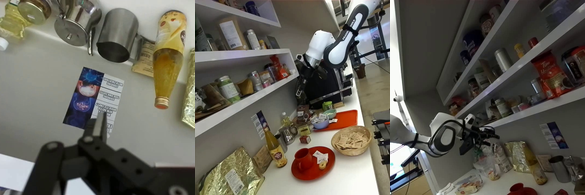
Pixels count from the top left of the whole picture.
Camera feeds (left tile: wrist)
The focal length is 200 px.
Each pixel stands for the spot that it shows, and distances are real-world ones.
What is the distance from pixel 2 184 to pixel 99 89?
0.344 metres

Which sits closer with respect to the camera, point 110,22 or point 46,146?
point 46,146

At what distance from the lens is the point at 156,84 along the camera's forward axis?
45.7 centimetres

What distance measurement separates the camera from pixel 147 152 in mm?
540

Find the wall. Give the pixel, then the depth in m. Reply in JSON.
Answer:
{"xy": [24, 95], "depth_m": 0.530}

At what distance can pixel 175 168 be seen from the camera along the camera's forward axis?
3.64 inches

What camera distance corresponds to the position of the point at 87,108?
0.546 meters

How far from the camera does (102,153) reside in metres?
0.102

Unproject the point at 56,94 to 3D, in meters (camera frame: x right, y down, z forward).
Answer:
(-0.106, -0.007, 0.543)

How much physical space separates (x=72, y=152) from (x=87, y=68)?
487 millimetres

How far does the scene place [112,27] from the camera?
1.712 ft

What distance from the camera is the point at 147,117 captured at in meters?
0.572

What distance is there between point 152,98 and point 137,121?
0.089 metres

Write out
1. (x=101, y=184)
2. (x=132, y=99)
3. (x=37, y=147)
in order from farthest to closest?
(x=132, y=99), (x=37, y=147), (x=101, y=184)

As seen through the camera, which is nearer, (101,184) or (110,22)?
(101,184)

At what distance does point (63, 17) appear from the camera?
1.639ft

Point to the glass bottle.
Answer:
(168, 59)

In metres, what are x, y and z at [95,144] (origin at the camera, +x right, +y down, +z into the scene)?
(-0.001, 0.026, 0.112)

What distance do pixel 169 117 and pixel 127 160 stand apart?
21.34 inches
